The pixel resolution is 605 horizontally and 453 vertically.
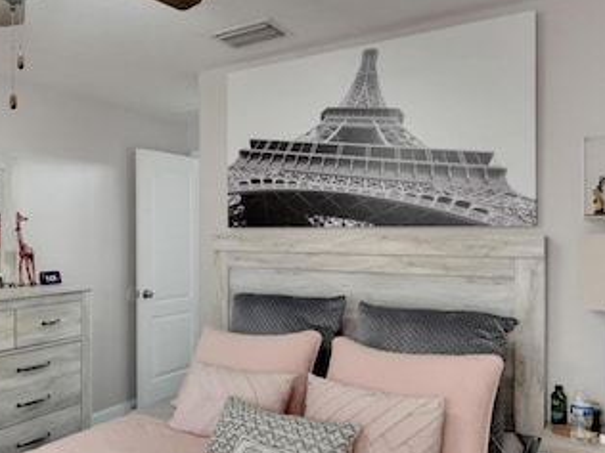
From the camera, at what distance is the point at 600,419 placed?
2.52 metres

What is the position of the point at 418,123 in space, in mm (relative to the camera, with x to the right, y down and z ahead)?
(533, -495, 2853)

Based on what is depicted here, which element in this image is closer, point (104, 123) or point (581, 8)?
point (581, 8)

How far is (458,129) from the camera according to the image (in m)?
2.78

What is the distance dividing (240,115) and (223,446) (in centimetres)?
189

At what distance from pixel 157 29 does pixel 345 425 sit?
1998mm

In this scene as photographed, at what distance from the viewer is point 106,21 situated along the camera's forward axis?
256 centimetres

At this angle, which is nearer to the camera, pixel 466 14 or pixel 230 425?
pixel 230 425

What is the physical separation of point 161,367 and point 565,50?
132 inches

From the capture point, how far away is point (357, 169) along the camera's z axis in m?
2.97

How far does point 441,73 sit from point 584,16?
59 cm

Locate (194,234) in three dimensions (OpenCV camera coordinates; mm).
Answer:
(-945, 66, 4712)

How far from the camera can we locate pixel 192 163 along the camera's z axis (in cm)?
470

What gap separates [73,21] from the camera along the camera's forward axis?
2.53 metres

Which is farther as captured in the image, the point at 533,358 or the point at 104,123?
the point at 104,123

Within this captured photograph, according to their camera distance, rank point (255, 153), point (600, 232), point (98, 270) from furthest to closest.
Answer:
point (98, 270) > point (255, 153) > point (600, 232)

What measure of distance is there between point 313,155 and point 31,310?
1809 mm

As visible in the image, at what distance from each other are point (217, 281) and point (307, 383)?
1.10 metres

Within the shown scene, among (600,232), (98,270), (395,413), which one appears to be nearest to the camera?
(395,413)

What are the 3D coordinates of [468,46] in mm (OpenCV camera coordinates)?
(729, -819, 2753)

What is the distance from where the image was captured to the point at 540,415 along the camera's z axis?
2564 millimetres

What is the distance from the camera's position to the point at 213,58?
3.19 m

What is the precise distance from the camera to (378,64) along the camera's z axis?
293 cm
